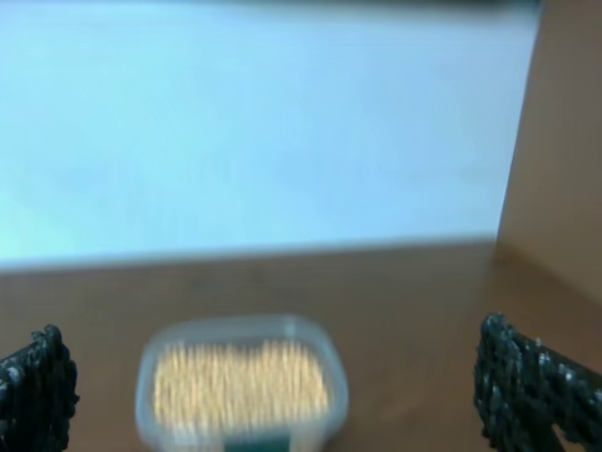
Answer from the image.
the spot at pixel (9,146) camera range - 51.9 cm
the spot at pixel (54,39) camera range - 48.9 cm
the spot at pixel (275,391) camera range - 33.0 cm
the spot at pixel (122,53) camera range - 51.6 cm
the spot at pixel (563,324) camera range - 53.3 cm
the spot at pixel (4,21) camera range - 46.8 cm
